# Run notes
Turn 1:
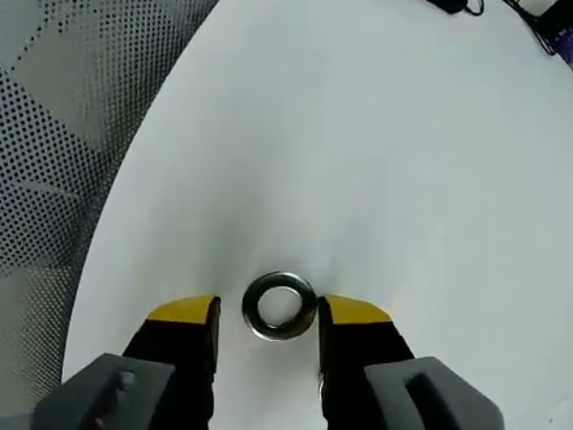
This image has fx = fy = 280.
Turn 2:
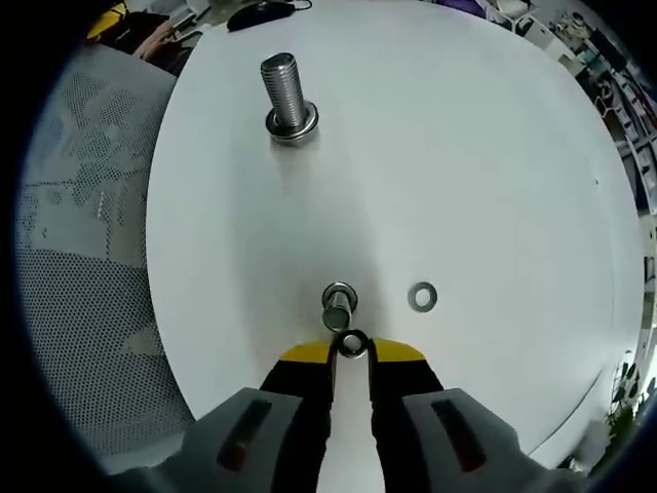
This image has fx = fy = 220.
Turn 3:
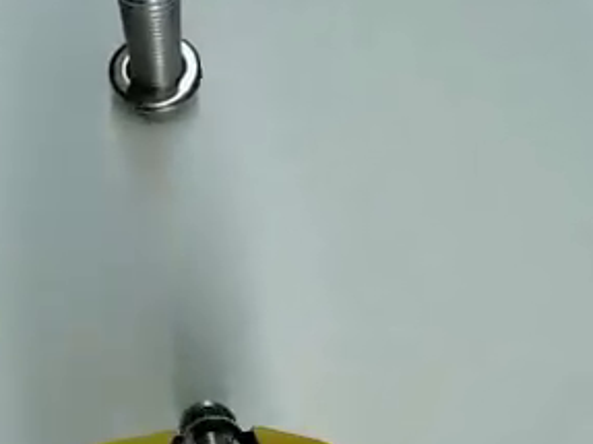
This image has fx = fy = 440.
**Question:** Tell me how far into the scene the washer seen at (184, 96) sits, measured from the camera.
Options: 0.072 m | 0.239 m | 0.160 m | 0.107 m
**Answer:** 0.160 m

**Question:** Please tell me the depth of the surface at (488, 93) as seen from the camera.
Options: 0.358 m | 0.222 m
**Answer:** 0.222 m

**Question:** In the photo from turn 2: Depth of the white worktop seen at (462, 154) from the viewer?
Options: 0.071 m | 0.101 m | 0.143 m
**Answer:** 0.143 m

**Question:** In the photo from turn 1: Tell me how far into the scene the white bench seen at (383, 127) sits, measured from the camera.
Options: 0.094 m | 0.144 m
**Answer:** 0.144 m

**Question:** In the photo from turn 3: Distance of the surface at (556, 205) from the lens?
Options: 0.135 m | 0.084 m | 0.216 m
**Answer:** 0.216 m

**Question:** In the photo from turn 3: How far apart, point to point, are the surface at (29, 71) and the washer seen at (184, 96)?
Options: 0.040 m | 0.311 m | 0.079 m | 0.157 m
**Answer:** 0.079 m

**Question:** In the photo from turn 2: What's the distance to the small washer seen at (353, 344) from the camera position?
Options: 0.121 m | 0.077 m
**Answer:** 0.121 m

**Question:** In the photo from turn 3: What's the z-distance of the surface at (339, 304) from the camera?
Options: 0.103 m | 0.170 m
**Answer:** 0.170 m

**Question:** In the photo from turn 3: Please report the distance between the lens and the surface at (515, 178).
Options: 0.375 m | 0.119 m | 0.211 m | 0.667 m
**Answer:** 0.211 m

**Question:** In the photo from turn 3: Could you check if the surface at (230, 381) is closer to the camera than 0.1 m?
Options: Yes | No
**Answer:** No

